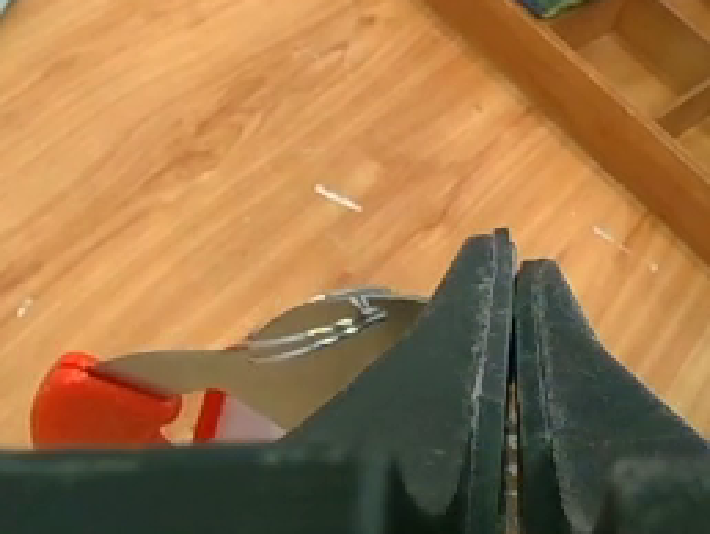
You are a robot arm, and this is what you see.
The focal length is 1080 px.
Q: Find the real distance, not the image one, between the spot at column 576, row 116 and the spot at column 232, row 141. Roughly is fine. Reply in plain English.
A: About 19 cm.
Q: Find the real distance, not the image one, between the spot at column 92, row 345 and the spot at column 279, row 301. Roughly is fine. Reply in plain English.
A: About 8 cm.
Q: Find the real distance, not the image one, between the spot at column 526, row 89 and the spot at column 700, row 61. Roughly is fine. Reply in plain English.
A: About 11 cm.
